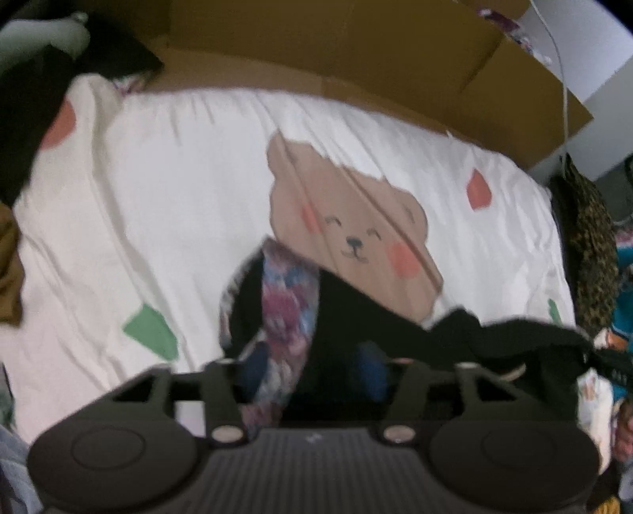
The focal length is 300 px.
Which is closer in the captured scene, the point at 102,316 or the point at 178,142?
the point at 102,316

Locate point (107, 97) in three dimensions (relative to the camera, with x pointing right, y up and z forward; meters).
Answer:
(-0.238, 0.203, 0.229)

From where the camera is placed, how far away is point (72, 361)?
169 mm

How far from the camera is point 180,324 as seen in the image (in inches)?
8.40

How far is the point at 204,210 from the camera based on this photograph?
245mm

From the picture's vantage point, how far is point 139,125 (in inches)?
9.71

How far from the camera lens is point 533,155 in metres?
0.47

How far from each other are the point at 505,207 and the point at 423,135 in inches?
6.78

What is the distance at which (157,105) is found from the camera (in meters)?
0.26

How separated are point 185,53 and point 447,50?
0.42m

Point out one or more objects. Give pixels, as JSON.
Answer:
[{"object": "floral strip", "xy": [289, 308]}]

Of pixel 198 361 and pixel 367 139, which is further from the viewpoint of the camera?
pixel 367 139

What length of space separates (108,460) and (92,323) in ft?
0.65

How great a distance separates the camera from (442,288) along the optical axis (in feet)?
0.97

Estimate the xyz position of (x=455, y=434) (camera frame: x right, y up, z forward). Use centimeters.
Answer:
(3.4, -3.9, 5.8)

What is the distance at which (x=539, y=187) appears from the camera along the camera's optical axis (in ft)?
1.46

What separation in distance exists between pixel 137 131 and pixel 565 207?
0.68 m

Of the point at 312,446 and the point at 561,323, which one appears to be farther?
the point at 561,323
